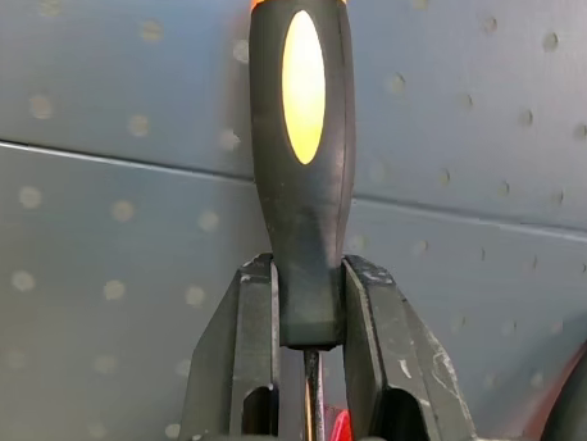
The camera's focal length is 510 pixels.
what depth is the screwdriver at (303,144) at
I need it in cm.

About 11.2 cm.

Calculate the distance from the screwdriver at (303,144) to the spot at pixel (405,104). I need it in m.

About 0.061 m.

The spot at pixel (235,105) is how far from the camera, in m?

About 0.144 m.

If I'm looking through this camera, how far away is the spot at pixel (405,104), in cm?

About 15.9 cm.

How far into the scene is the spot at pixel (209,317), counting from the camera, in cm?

About 15.8 cm.

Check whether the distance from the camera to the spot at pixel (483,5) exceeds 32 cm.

No.

